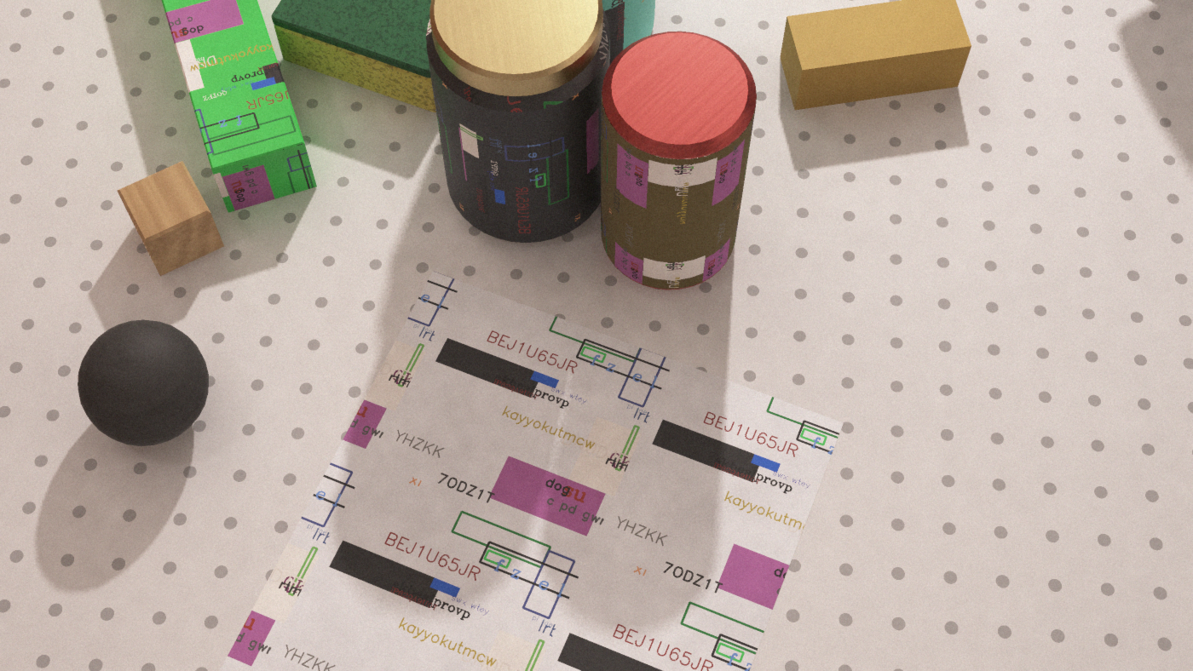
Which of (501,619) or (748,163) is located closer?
(501,619)

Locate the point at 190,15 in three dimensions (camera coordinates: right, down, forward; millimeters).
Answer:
(-203, -160, 802)

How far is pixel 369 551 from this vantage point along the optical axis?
71.5 centimetres

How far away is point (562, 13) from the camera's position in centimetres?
68.3

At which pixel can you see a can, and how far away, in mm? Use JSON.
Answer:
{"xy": [674, 157], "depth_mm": 670}

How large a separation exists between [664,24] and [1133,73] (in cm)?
24.5

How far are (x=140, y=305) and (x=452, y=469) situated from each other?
175 millimetres

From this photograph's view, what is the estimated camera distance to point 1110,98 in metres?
0.83

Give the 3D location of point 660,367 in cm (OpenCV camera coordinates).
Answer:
(3.0, 1.5, 75.7)

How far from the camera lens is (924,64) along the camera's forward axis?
2.650ft

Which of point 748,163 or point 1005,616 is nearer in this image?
point 1005,616

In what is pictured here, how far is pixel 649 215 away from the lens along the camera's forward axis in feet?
2.34

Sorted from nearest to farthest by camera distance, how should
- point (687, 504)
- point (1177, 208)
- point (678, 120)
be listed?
point (678, 120)
point (687, 504)
point (1177, 208)

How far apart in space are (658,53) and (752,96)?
4.5 cm

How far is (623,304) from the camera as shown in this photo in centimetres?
77.2

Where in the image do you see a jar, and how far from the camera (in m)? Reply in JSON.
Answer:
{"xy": [520, 111], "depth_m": 0.684}

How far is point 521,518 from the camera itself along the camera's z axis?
0.72 metres

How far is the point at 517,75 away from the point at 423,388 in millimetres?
164

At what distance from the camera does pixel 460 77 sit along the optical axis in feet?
2.23
